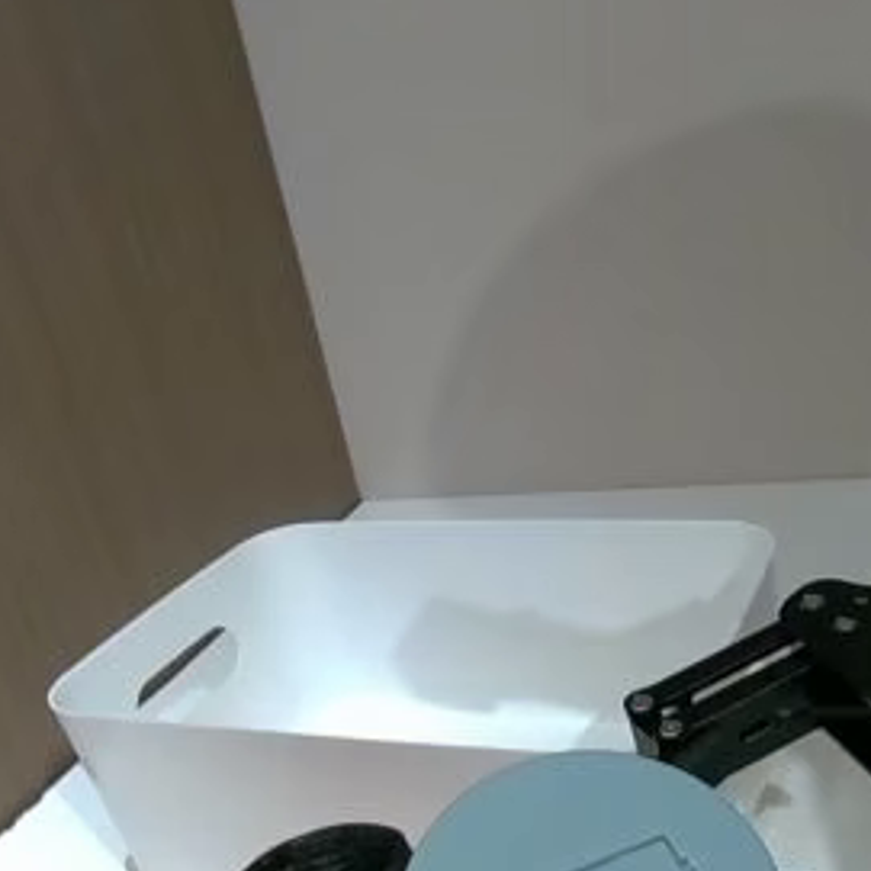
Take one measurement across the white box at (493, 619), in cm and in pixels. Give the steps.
Real span ≈ 31.5 cm
Edges: (100, 787), (727, 521)
Span in the image = √((727 - 100)² + (787 - 521)²) = 681 px
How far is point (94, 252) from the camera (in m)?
0.76
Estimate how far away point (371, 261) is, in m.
0.94
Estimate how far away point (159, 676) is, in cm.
64.3
